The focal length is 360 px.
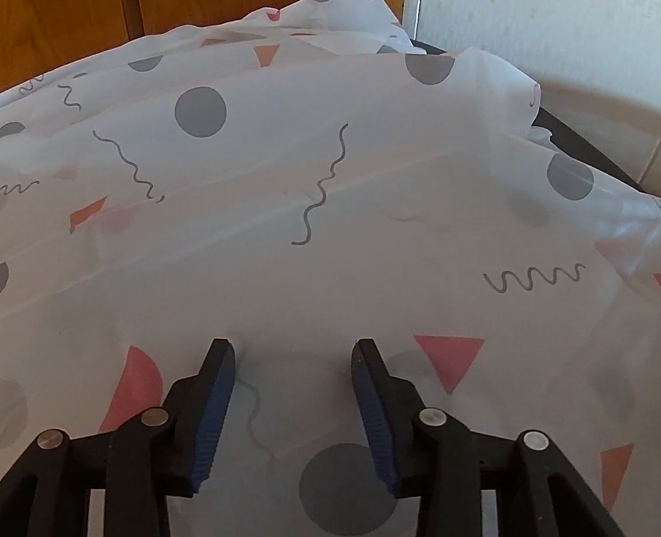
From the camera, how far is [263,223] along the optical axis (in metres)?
0.164

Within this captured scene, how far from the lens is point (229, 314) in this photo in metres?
0.134

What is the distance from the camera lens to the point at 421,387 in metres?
0.120

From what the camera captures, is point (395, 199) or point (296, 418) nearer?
point (296, 418)

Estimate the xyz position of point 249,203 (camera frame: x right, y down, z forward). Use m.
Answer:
(-0.040, -0.032, 0.171)

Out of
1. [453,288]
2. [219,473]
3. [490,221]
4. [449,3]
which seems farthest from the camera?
[449,3]

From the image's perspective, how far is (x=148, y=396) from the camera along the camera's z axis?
0.109 metres

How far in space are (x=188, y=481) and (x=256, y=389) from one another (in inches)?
2.16

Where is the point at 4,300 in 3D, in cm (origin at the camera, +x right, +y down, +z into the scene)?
(-15.9, 1.9, 12.2)

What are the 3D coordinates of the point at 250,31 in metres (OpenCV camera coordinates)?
(-0.075, -0.241, 0.301)

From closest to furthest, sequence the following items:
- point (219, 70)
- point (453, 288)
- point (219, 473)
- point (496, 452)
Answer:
point (496, 452) → point (219, 473) → point (453, 288) → point (219, 70)

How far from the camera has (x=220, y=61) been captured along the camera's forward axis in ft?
0.816

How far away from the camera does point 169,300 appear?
135 millimetres

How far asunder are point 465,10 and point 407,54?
1.067 feet

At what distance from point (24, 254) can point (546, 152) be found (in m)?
0.298

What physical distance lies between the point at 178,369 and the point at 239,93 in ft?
0.481

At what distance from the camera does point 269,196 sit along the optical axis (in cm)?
17.5

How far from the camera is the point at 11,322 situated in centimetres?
11.6

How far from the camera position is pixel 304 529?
87mm

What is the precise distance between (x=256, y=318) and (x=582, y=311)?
152 mm

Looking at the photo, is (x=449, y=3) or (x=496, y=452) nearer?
(x=496, y=452)

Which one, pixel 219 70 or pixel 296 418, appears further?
pixel 219 70

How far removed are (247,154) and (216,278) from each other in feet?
0.273
